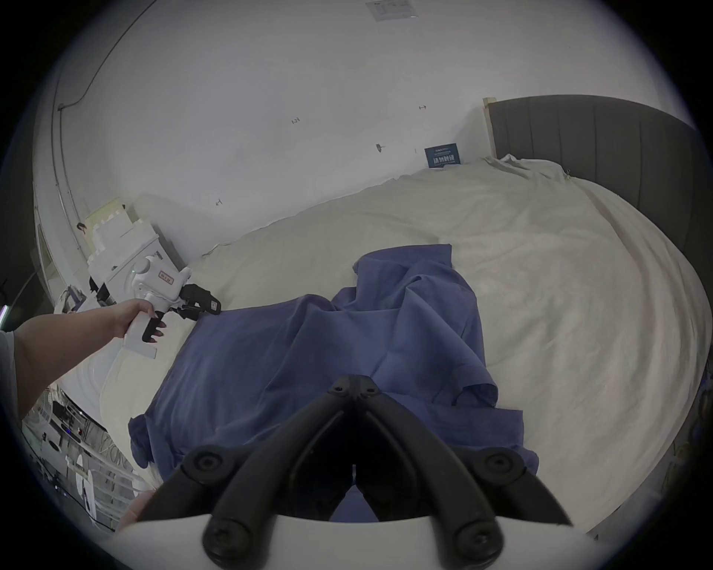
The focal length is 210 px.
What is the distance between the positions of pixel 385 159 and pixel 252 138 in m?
0.709

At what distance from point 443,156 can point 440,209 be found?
68.1 cm

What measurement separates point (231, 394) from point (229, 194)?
3.908 feet

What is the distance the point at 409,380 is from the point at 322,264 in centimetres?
31.2

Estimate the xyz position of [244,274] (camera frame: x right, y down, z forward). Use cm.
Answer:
(-33.2, -3.3, 56.6)

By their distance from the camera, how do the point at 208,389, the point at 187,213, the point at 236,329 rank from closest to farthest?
the point at 208,389 → the point at 236,329 → the point at 187,213

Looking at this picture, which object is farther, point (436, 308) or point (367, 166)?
point (367, 166)

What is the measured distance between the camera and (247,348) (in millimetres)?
297

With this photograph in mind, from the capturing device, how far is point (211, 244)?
3.973ft

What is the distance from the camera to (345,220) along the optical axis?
0.610 meters

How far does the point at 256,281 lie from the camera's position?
0.495 m

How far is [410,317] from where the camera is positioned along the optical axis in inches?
8.88

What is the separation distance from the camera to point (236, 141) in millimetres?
842

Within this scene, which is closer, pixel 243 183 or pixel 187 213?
pixel 243 183

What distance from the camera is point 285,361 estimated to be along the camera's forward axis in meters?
0.246

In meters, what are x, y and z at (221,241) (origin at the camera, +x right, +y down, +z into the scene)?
(-0.901, -0.292, 1.197)

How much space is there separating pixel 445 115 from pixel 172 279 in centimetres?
125.1

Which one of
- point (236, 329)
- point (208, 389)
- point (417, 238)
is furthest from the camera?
point (417, 238)

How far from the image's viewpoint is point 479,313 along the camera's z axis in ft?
0.749

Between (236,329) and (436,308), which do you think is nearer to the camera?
(436,308)

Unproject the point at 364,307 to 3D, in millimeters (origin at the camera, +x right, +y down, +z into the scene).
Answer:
(10, 31, 285)

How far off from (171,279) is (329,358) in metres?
0.399

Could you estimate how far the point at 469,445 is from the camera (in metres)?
0.129
